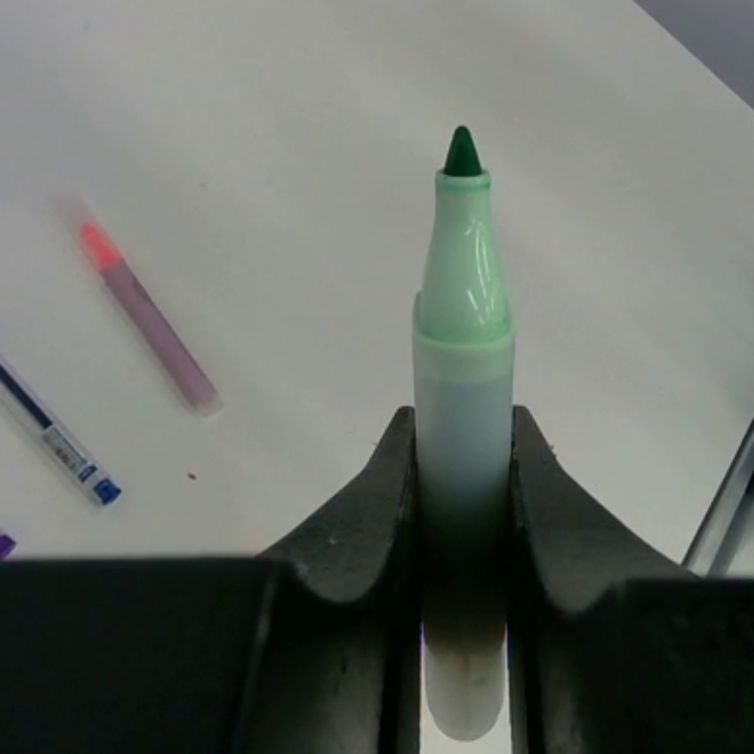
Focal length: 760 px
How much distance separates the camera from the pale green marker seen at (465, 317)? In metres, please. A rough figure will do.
0.10 m

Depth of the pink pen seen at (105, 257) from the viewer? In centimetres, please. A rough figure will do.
34 cm

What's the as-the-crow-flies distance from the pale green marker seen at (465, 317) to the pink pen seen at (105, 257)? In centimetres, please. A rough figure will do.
29 cm

